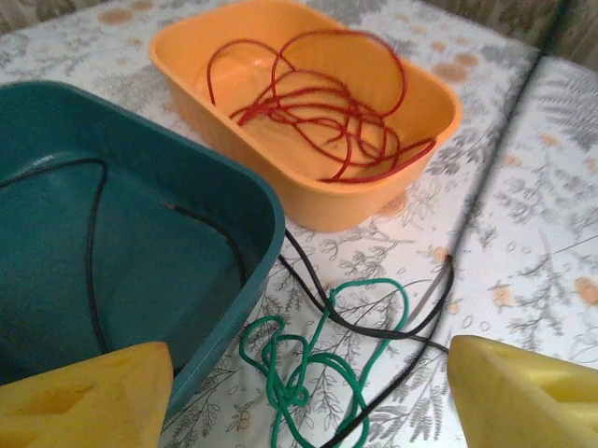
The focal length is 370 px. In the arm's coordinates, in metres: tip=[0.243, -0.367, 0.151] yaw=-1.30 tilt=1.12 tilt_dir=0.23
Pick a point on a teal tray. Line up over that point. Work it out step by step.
Teal tray: at (234, 280)
Going straight down, the gripper lands at: (292, 436)
Gap right in the image ≈ -0.040 m
Gap up in the image ≈ 0.091 m
Image right, in the arm's axes = (cos(yaw), sin(yaw)) = (cos(-1.30), sin(-1.30)) = (0.267, -0.964)
Image up, in the arm's axes = (-sin(yaw), cos(yaw)) = (0.964, 0.267)
Move = gap right * image right + gap up * image up = -0.040 * (0.267, -0.964) + 0.091 * (0.964, 0.267) = (0.077, 0.063) m
New position = tip + move = (0.243, -0.367) + (0.077, 0.063) = (0.320, -0.304) m
Length of the move = sqrt(0.077^2 + 0.063^2) = 0.099 m
Lined up already (within 0.02 m)? 0.099 >= 0.02, so no
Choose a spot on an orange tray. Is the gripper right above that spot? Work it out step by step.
Orange tray: at (327, 201)
Going straight down, the gripper lands at: (292, 436)
Gap right in the image ≈ 0.019 m
Gap up in the image ≈ 0.122 m
Image right, in the arm's axes = (cos(yaw), sin(yaw)) = (cos(-1.30), sin(-1.30)) = (0.267, -0.964)
Image up, in the arm's axes = (-sin(yaw), cos(yaw)) = (0.964, 0.267)
Move = gap right * image right + gap up * image up = 0.019 * (0.267, -0.964) + 0.122 * (0.964, 0.267) = (0.123, 0.014) m
New position = tip + move = (0.243, -0.367) + (0.123, 0.014) = (0.366, -0.353) m
Length of the move = sqrt(0.123^2 + 0.014^2) = 0.124 m
Lined up (within 0.02 m)? 0.124 >= 0.02, so no
